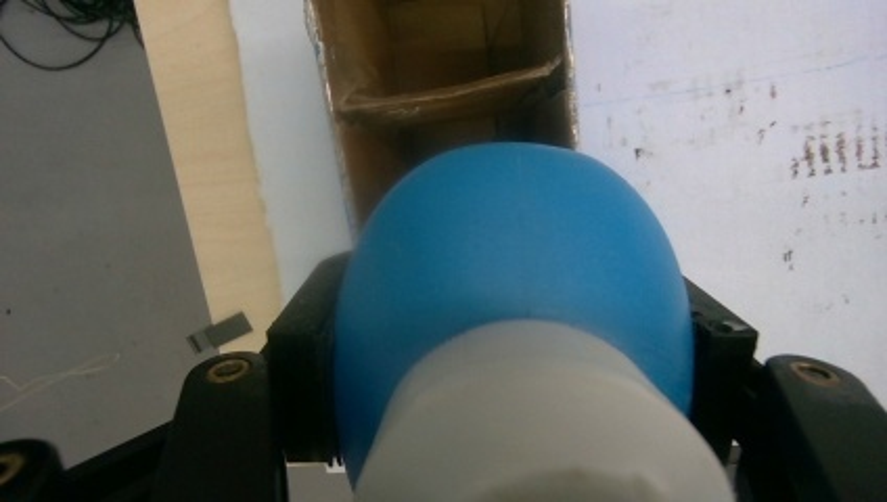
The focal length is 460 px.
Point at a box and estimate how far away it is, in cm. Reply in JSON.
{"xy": [448, 72], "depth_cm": 34.0}
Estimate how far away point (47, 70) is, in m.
1.028
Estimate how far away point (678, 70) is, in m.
0.333
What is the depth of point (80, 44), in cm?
101.1
